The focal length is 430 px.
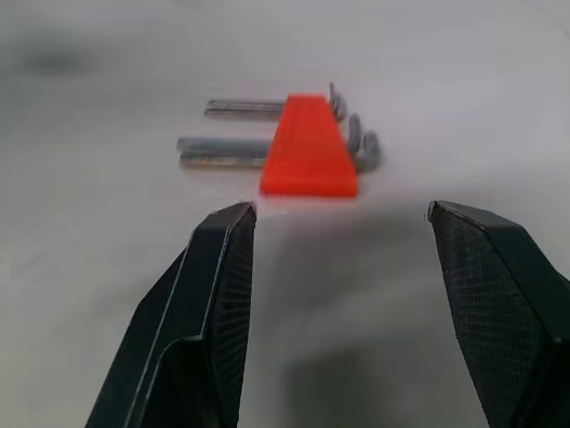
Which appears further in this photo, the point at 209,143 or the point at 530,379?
the point at 209,143

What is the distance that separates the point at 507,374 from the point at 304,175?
75mm

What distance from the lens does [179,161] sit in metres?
0.148

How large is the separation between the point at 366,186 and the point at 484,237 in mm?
73

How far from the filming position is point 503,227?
77 mm

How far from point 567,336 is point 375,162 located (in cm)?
10.1

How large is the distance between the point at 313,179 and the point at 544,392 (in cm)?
7.9

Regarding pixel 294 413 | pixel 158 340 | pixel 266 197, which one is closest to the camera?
pixel 158 340

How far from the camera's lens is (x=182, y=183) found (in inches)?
5.61

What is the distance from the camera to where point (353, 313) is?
11.1 centimetres

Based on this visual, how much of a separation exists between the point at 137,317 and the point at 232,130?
0.105 meters

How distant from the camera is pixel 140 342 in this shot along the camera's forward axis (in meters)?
0.061

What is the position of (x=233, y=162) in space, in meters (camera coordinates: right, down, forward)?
(-0.018, -0.018, 0.149)

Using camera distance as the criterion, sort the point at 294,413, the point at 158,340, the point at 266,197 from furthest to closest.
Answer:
the point at 266,197 → the point at 294,413 → the point at 158,340

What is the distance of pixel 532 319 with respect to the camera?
0.062m

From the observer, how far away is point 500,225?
0.078 m

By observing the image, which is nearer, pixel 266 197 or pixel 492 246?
pixel 492 246

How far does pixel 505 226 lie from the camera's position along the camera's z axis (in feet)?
0.254

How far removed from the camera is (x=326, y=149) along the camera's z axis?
0.439 feet

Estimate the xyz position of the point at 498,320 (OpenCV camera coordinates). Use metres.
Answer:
(0.035, 0.017, 0.070)

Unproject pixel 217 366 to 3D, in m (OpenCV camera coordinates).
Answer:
(-0.010, 0.023, 0.066)

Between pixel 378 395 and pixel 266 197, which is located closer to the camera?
pixel 378 395

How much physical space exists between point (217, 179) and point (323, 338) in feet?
0.218
